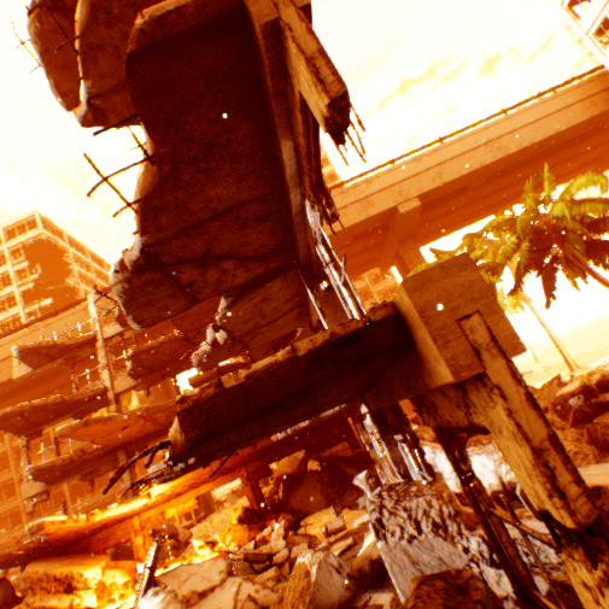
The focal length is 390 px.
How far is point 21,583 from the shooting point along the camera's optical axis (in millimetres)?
12713

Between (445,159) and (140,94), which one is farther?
(445,159)

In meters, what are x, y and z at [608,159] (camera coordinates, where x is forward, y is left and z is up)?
(39.78, -29.40, 13.83)

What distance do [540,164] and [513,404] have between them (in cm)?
3925

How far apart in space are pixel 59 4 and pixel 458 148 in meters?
28.1

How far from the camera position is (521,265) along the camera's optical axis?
2360 centimetres

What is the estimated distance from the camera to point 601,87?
30730 millimetres

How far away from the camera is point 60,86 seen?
8.92m

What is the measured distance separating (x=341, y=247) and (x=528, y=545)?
3038 cm

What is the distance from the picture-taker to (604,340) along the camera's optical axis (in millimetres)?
45842

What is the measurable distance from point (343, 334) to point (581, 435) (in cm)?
1131

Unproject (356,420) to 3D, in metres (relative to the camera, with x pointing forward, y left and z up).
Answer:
(11.55, -1.56, -3.55)

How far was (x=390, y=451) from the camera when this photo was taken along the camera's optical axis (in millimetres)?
6564

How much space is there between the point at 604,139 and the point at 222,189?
140 feet

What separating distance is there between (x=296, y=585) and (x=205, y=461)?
278cm

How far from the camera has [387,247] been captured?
35.1 metres

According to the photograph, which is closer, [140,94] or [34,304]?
[140,94]

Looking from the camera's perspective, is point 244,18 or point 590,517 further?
point 244,18

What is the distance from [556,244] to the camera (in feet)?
74.5

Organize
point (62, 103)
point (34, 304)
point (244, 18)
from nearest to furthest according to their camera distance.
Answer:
point (244, 18) < point (62, 103) < point (34, 304)

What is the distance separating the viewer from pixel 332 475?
13.7m

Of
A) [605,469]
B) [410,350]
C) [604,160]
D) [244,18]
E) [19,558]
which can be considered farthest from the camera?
[604,160]

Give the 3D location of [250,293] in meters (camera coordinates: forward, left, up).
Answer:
(7.99, 1.14, 0.19)
